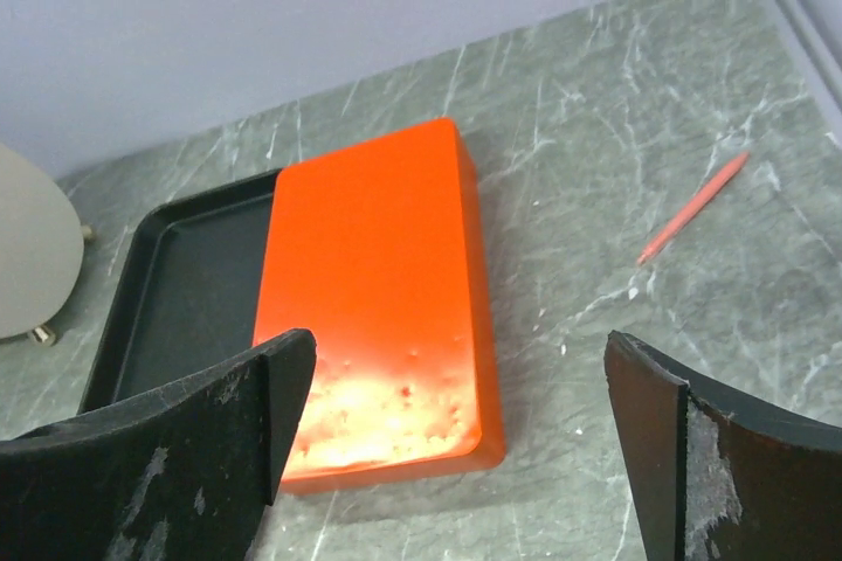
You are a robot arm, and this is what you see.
Operator: How far is the orange box at [374, 269] laterally from where the fingertips are?
Robot: 0.083 m to the left
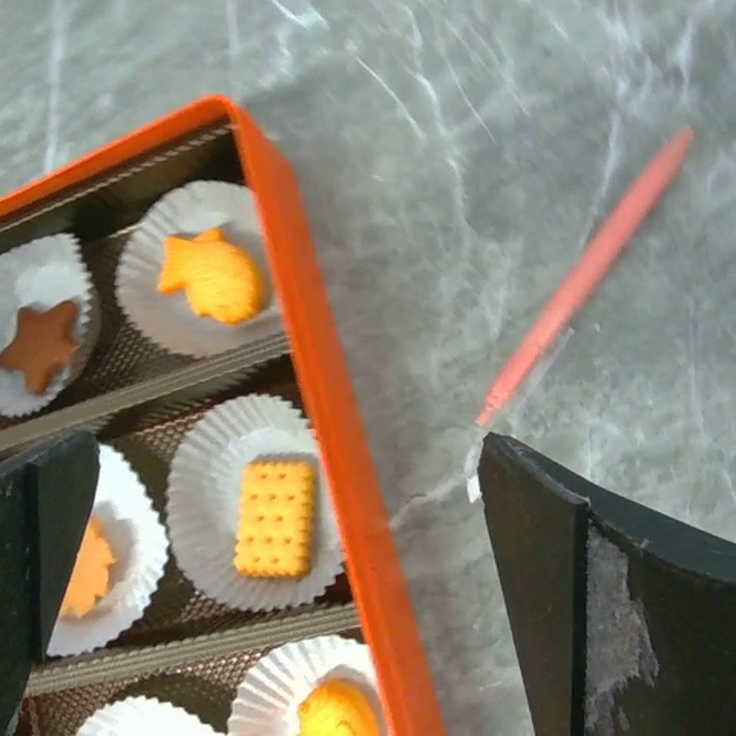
Operator: How far is the brown star at [37, 353] laterally from where the fingertips are?
Robot: 0.132 m to the left
